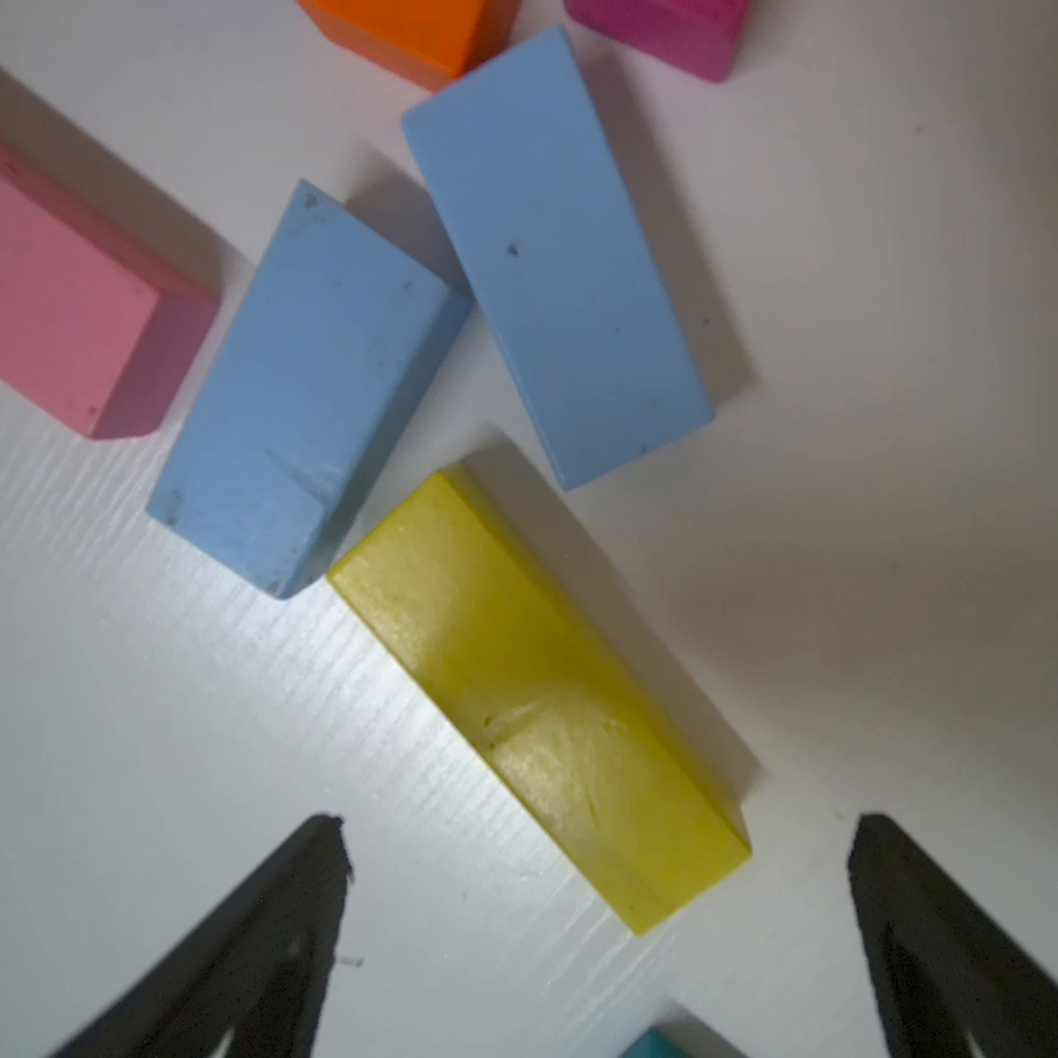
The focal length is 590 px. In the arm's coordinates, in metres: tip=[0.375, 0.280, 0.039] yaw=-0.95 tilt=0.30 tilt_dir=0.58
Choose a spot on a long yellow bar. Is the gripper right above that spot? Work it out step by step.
Long yellow bar: at (540, 705)
Spot straight below the gripper: (587, 791)
Error right in the image ≈ -0.009 m
Error up in the image ≈ 0.016 m
Image right, in the arm's axes = (cos(yaw), sin(yaw)) = (cos(-0.95), sin(-0.95)) = (0.582, -0.813)
Image up, in the arm's axes = (-sin(yaw), cos(yaw)) = (0.813, 0.582)
Move = error right × image right + error up × image up = -0.009 × (0.582, -0.813) + 0.016 × (0.813, 0.582) = (0.008, 0.017) m
Target = tip + move = (0.375, 0.280) + (0.008, 0.017) = (0.383, 0.297) m
Distance to move = √(0.008² + 0.017²) = 0.019 m
Lined up (within 0.02 m)? 0.019 < 0.02, so yes
